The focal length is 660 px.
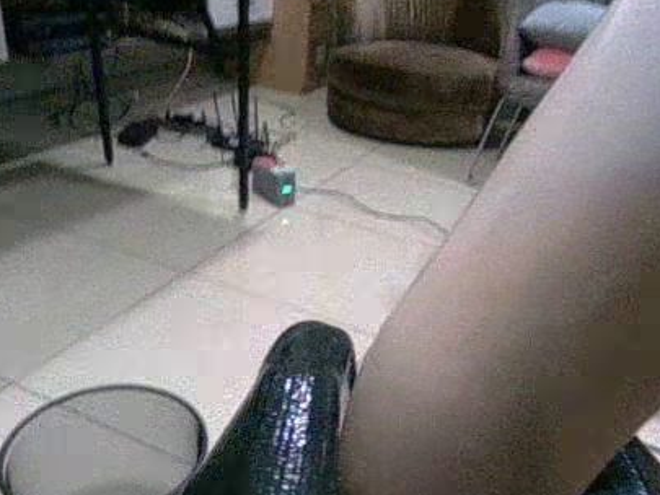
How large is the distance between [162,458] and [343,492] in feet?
2.788

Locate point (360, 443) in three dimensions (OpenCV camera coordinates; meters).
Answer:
(0.003, 0.018, 0.060)

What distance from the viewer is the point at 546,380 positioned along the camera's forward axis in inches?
2.07

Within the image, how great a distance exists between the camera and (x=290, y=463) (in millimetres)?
56

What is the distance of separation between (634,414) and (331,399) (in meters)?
0.028

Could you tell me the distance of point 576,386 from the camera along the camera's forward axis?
0.053 m

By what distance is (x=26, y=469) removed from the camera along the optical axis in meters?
0.760

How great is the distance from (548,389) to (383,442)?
0.61 inches

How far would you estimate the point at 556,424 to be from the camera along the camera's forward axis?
2.09 inches

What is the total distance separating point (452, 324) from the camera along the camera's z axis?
56 millimetres

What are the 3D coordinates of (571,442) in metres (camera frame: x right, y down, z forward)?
(0.020, 0.016, 0.054)

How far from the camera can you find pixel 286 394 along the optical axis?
65 millimetres

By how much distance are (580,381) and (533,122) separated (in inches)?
0.91

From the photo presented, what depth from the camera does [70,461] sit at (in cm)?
82.2

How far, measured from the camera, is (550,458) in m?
0.054

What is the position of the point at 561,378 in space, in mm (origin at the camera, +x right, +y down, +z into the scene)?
(19, 11, 53)
